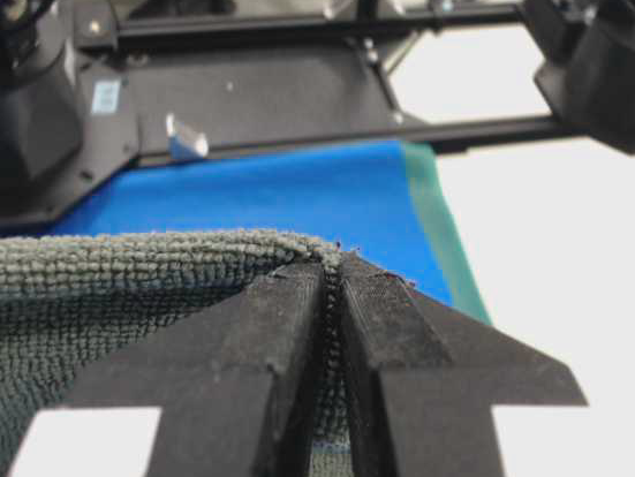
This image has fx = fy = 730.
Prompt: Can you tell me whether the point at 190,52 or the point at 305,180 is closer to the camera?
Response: point at 305,180

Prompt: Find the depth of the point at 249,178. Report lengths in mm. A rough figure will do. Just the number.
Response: 481

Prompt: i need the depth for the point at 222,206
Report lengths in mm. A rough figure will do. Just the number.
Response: 464

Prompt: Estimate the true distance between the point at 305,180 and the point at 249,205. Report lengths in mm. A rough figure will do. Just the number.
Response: 44

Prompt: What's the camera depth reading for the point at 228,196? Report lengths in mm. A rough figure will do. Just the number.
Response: 469

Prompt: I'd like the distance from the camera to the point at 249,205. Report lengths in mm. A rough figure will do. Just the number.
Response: 467

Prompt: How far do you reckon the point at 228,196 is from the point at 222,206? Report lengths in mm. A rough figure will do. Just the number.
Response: 9

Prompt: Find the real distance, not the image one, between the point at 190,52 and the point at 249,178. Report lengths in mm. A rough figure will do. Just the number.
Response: 139

